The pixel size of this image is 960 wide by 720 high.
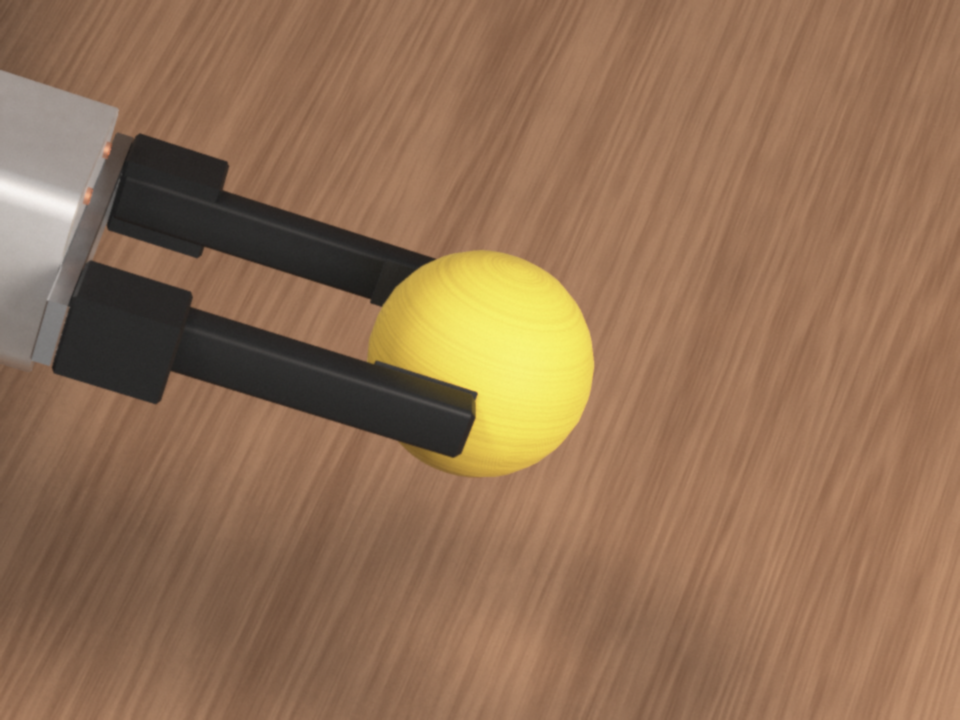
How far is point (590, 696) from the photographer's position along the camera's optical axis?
2.934ft

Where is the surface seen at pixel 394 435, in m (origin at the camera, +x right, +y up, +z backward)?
(-0.023, -0.021, -0.605)

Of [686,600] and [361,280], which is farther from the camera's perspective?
[686,600]

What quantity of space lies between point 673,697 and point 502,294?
32.2 cm

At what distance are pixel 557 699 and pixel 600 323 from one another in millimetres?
178

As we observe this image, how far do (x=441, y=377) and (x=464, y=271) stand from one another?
33 mm

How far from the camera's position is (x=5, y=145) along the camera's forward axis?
0.598m

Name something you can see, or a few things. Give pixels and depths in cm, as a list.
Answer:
- ball (492, 353): 61.5 cm

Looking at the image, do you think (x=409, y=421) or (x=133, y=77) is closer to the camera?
(x=409, y=421)

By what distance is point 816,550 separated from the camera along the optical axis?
0.925 meters

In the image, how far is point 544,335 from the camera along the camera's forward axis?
62.1 cm

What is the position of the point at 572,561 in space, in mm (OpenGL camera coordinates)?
(39, -85, -924)

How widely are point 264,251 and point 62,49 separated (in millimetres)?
429

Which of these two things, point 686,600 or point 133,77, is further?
point 133,77

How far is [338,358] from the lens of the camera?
0.603 m

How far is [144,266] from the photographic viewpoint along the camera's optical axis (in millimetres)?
998

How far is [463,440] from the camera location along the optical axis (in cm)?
60.6

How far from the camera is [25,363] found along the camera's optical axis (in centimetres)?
60.6
